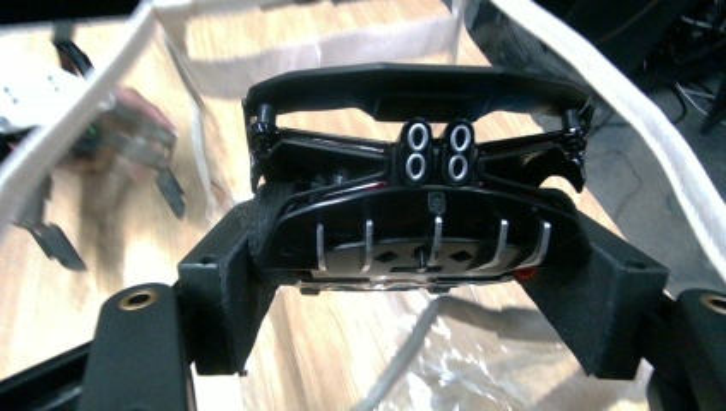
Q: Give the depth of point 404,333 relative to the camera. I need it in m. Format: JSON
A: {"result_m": 0.293}
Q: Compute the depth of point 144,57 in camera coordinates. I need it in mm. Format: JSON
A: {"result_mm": 448}
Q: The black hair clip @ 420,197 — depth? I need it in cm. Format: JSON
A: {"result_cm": 7.1}
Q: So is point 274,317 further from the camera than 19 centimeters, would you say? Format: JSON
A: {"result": true}
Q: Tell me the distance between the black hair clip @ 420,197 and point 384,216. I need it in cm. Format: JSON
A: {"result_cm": 0.8}
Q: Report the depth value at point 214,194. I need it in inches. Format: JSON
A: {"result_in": 13.8}
